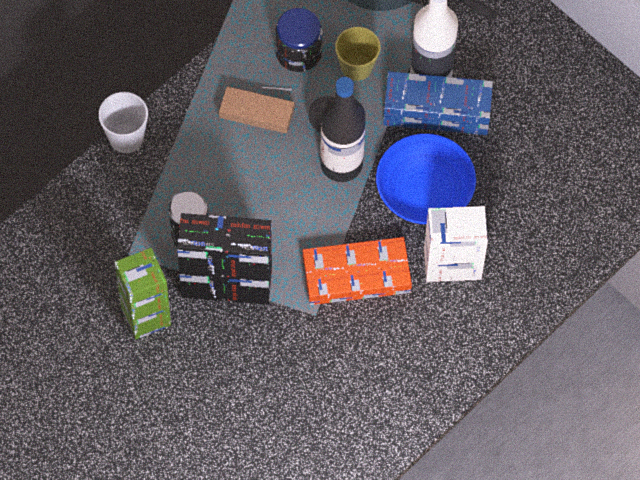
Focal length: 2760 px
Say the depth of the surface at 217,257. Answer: roughly 4.61 metres
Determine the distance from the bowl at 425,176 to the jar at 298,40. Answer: roughly 0.33 metres
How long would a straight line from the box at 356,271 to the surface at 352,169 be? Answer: roughly 0.19 metres
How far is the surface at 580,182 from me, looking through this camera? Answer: roughly 4.88 metres
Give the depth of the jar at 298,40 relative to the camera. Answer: roughly 4.88 metres
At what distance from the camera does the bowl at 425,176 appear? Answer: roughly 4.88 metres
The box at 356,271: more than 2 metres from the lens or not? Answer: yes
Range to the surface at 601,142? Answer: roughly 4.91 metres
